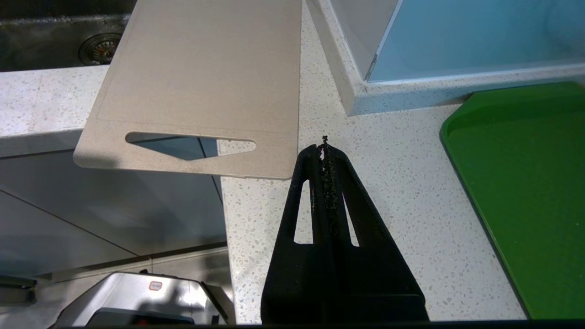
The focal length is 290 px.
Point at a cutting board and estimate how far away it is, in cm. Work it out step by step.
Location: (202, 79)
Opposite edges: (104, 79), (298, 90)
Apparent size = sqrt((298 - 104)^2 + (90 - 79)^2) = 194 px
Actual size ≈ 25.7 cm
Distance from the camera = focal length * actual size / apparent size = 290 * 25.7 / 194 = 38.4 cm
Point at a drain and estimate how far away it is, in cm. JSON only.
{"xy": [98, 47], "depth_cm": 67.6}
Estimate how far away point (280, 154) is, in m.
0.366
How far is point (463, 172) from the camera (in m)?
0.383
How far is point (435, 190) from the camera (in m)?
0.379
